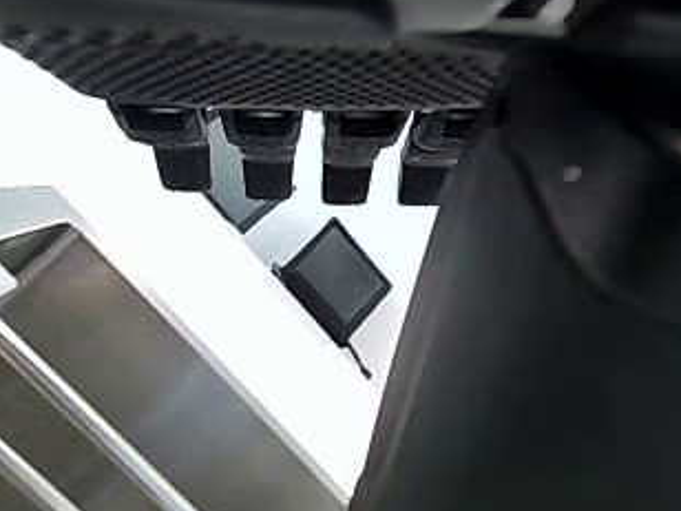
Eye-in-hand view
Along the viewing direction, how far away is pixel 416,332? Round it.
6 centimeters
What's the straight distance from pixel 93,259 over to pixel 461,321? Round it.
32 centimeters
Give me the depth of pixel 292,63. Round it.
7 centimeters
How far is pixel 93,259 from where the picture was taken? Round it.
34 centimeters
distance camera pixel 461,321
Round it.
6 centimeters
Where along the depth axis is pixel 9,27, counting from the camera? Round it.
6 centimeters
